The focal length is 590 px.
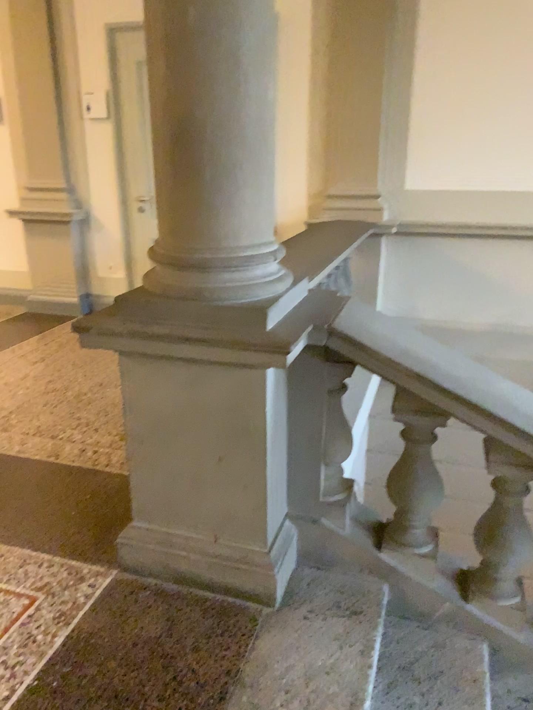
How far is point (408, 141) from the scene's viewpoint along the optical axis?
404 centimetres

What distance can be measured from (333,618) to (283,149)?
10.8ft

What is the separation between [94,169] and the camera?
15.7ft

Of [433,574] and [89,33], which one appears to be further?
[89,33]

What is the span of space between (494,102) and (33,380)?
3.44 metres

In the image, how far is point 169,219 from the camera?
169cm

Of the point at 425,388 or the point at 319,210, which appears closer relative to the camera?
the point at 425,388

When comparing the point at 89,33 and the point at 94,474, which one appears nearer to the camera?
the point at 94,474

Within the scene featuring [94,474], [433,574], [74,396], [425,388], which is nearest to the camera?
[425,388]

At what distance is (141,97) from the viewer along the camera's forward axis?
448cm

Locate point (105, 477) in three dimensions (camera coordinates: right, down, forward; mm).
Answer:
(-705, 573, 2596)

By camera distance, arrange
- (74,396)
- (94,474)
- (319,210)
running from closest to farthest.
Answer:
(94,474) < (74,396) < (319,210)

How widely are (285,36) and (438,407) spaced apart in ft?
10.7

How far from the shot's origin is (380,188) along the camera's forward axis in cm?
415

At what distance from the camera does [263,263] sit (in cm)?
174

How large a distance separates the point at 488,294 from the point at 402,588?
8.98 feet

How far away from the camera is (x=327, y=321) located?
5.98 feet

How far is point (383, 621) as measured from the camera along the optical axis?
1924 mm

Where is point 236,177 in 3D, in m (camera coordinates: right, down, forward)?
(-0.08, -0.47, 1.64)

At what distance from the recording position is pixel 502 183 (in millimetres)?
3969

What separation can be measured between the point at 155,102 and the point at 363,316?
0.87 meters

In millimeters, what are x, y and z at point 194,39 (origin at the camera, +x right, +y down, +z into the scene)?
(-182, -789, 1505)

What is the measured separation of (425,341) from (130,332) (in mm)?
918
